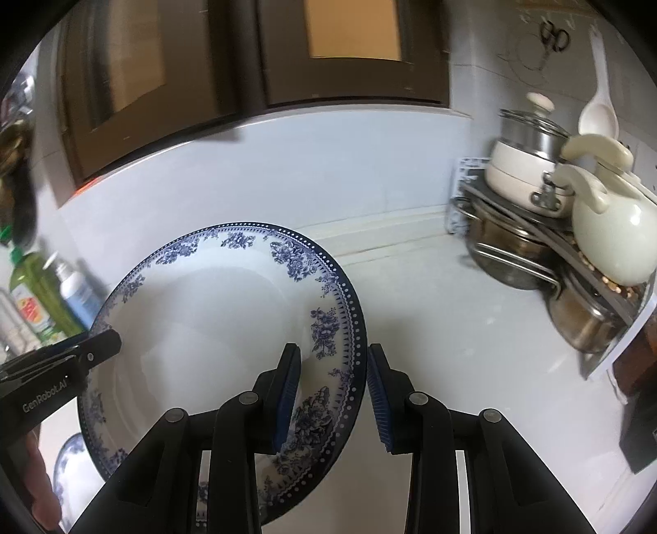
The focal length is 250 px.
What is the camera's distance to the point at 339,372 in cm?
10.8

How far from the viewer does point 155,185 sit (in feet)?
0.930

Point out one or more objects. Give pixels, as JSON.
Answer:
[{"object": "cream kettle", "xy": [612, 234]}, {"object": "metal rack", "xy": [562, 245]}]

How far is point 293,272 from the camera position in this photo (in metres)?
0.159

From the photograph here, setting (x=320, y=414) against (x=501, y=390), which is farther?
(x=501, y=390)

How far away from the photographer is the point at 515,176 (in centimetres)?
27.0

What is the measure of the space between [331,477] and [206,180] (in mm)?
392

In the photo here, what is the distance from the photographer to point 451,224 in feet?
1.452

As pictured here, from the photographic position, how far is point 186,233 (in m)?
0.347

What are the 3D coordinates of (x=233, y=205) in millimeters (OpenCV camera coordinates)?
(-147, -114, 346)

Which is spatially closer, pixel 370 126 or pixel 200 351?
pixel 200 351

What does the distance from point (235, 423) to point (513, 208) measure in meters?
0.397

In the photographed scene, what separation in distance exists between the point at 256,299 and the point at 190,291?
0.210ft

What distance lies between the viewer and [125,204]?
0.280 metres

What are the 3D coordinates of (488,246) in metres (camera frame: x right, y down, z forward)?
(0.229, -0.052, 0.317)

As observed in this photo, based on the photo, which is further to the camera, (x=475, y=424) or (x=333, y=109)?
(x=333, y=109)

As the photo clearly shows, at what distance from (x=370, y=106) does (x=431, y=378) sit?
1.282 ft

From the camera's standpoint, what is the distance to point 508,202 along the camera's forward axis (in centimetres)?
29.8
